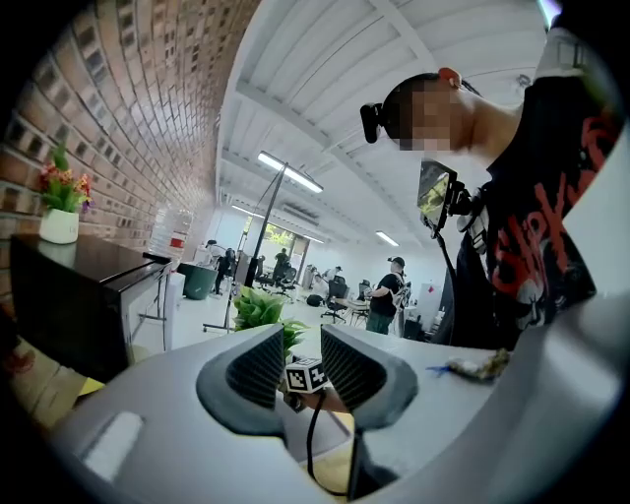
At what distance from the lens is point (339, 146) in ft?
6.309

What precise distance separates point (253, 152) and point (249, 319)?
3132 mm

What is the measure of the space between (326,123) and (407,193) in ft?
6.457

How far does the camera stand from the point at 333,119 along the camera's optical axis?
150.3 cm

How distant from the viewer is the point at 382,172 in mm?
2229

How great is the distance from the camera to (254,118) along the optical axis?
5.413ft

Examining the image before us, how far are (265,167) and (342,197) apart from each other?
188.7 centimetres

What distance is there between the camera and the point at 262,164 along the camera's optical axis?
2.818 m

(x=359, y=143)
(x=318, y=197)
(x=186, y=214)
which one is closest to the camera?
(x=186, y=214)

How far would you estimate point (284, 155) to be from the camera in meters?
2.395

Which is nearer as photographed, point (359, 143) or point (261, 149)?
point (359, 143)

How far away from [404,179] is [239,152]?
10.377ft

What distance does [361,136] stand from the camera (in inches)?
65.30

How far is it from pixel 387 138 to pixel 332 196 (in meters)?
2.002

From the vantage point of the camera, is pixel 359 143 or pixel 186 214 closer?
pixel 186 214

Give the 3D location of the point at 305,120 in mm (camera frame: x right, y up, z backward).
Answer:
(-138, 1730, -1577)

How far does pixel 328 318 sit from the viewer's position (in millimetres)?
3825

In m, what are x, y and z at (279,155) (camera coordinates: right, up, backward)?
(-0.686, 1.791, -2.421)

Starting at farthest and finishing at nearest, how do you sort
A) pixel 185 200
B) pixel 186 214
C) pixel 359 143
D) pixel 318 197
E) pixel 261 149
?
pixel 318 197 → pixel 261 149 → pixel 359 143 → pixel 185 200 → pixel 186 214

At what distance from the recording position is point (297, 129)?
5.091 feet

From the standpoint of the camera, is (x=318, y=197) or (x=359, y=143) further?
(x=318, y=197)

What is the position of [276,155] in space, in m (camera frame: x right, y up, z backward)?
(-0.745, 1.803, -2.429)

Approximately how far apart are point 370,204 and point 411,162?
152.3 centimetres
